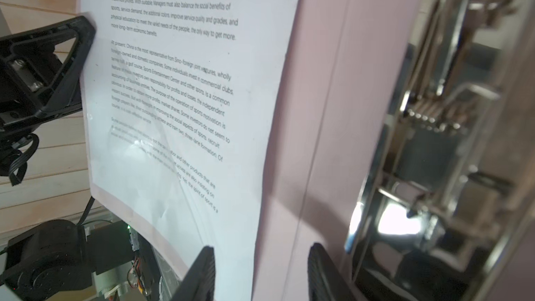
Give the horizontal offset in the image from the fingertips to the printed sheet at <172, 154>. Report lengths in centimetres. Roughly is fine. 6 centimetres to the left
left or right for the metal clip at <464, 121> right
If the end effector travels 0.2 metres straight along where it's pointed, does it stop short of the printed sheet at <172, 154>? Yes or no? no
